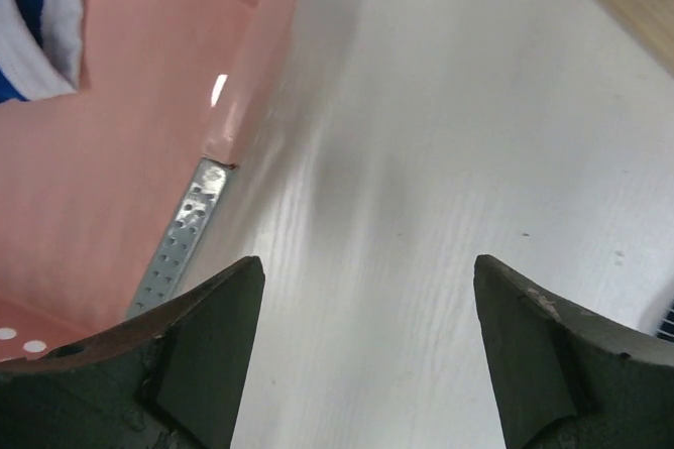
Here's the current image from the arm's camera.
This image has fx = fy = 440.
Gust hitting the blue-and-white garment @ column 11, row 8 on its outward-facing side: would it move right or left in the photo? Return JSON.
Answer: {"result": "right"}
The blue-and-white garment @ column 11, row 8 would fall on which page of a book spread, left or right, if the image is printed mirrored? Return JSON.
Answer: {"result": "right"}
